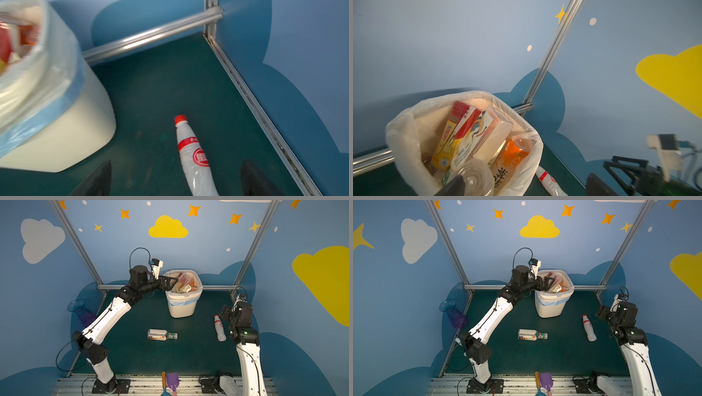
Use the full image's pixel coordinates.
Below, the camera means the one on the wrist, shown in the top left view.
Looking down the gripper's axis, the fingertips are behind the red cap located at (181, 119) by 9.8 in.
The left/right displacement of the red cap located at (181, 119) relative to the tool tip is 0.9 in to the right.
